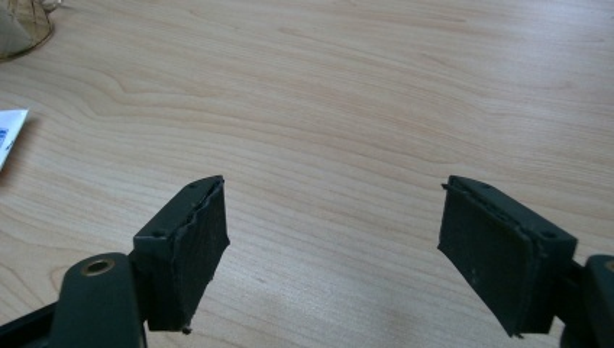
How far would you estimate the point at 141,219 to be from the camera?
163 millimetres

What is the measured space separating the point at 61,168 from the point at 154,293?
0.539ft

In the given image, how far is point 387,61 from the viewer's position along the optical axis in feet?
0.75

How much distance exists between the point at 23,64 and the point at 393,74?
0.28m

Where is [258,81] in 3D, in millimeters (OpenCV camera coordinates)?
(-34, -65, 222)

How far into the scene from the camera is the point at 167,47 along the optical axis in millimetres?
252

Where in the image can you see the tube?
(7,131)

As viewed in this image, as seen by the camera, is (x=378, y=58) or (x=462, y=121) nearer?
(x=462, y=121)

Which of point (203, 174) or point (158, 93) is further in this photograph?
point (158, 93)

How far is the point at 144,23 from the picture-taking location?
274 millimetres

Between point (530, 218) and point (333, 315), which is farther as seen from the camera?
point (333, 315)

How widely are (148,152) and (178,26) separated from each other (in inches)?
5.49

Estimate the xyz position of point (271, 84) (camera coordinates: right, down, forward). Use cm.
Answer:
(-2.4, -6.2, 22.0)

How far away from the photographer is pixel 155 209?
0.17 m

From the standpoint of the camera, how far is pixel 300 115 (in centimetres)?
20.1

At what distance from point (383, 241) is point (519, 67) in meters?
0.17

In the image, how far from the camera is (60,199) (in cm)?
17.2

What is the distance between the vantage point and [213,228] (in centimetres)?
8.6
